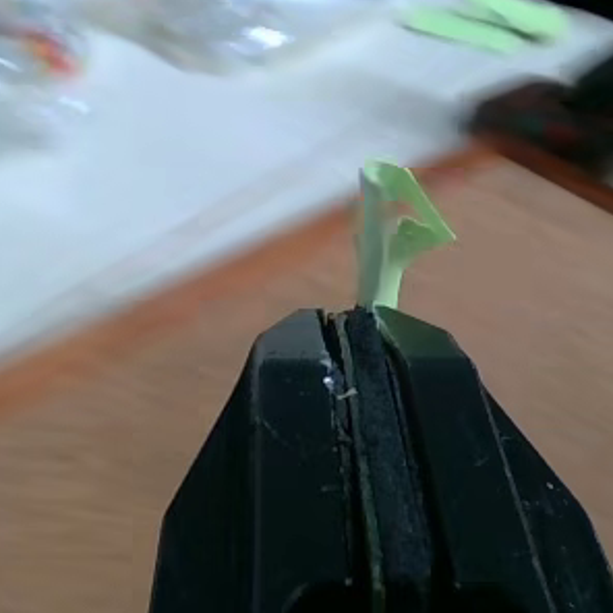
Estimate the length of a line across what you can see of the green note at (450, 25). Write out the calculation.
Physical size ≈ 8.8 cm
Endpoints: (406, 14), (524, 44)
Size in the image = √((524 − 406)² + (44 − 14)²) = 122 px
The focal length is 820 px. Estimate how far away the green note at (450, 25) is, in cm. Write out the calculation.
Distance = focal length × physical size / size in the image = 820 × 8.8 / 122 = 59.1 cm
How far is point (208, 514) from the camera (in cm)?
6.6
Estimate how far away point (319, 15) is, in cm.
52.9
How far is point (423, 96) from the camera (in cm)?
50.0
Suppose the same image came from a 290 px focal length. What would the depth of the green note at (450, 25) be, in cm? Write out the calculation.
Distance = focal length × physical size / size in the image = 290 × 8.8 / 122 = 20.9 cm
